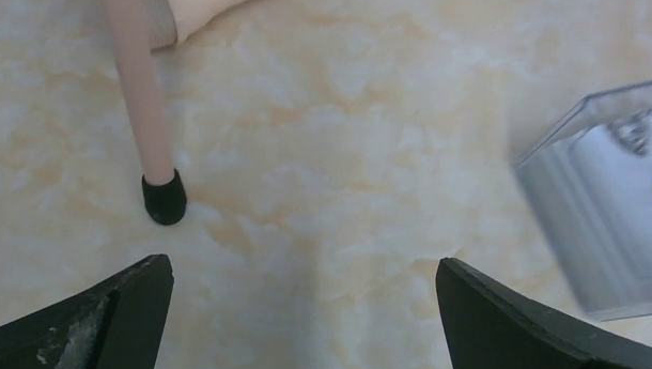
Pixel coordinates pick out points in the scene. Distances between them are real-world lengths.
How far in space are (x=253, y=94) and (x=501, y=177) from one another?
143mm

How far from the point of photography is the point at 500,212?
24.9 cm

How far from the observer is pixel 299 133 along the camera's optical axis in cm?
25.3

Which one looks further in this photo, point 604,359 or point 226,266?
point 226,266

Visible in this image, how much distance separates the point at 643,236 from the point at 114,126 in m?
0.265

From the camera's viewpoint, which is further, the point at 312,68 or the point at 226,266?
the point at 312,68

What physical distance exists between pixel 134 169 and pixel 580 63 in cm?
27.1

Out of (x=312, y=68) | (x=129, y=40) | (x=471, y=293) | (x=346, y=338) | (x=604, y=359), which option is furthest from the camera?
(x=312, y=68)

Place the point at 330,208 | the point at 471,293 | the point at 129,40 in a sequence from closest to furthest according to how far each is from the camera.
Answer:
the point at 471,293, the point at 129,40, the point at 330,208

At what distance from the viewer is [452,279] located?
0.135 m

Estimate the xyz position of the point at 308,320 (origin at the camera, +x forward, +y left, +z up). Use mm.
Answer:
(214, 9, -64)

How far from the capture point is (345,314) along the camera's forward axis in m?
0.217

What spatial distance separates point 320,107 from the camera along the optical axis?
0.261 meters

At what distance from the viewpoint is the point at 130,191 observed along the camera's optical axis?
0.748 ft

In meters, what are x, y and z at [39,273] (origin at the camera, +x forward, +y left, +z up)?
(0.207, 0.135, -0.042)

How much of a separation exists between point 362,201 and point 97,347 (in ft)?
0.540

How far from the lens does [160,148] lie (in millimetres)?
190

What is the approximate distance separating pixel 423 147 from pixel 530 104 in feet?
0.242

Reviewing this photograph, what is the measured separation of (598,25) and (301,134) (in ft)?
0.687

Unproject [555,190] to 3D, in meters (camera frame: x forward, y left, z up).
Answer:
(0.244, -0.118, -0.004)

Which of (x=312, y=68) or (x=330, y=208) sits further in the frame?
(x=312, y=68)

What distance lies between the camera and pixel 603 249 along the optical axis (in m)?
0.227

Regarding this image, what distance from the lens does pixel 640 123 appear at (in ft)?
0.783
